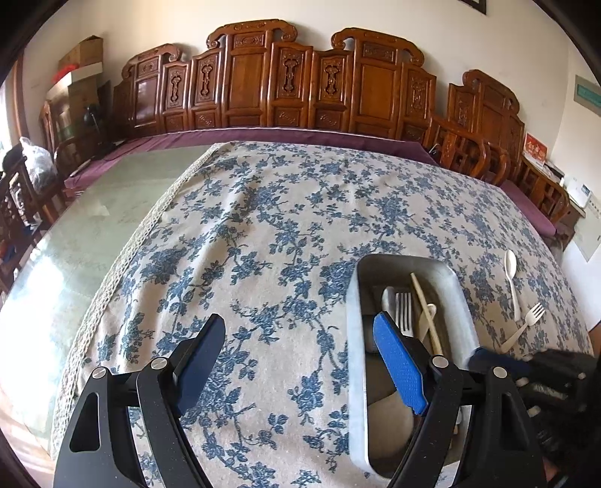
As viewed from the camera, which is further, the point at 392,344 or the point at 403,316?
the point at 403,316

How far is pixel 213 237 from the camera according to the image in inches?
11.89

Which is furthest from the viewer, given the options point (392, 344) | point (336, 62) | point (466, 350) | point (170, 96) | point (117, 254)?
point (170, 96)

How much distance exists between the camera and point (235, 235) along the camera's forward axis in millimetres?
316

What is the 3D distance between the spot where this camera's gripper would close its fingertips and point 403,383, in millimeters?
71

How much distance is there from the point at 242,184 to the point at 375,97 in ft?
3.41

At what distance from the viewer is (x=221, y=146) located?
0.55m

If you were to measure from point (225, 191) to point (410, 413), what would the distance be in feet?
1.41

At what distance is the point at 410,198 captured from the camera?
1.393 ft

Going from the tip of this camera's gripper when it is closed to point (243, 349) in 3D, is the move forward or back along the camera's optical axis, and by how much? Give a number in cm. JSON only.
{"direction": "forward", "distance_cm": 7.7}

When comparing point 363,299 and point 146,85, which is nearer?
point 363,299

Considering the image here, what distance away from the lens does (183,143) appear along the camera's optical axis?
3.065ft

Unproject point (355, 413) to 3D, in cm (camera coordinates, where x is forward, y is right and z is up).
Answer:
(14.5, 4.3, -12.2)

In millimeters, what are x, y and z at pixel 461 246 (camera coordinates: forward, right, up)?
(332, 281, 15)

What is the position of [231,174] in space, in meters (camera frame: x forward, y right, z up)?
(0.451, -0.145, 0.171)

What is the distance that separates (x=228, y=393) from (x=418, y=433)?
180mm

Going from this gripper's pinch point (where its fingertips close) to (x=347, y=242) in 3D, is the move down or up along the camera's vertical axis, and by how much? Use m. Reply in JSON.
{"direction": "up", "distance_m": 0.053}

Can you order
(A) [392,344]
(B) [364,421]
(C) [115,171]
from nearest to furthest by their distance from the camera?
(A) [392,344]
(B) [364,421]
(C) [115,171]

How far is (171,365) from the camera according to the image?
0.07 meters

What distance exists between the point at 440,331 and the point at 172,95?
63.88 inches

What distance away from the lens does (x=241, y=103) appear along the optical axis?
3.419 feet

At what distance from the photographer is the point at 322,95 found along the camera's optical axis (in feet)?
3.27

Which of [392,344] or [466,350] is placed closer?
[392,344]

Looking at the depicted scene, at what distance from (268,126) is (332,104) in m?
0.37

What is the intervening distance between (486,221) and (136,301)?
2.200ft

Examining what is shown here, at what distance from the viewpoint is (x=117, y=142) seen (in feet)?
3.52

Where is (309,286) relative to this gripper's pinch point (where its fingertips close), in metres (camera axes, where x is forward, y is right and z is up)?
(0.134, 0.011, -0.001)
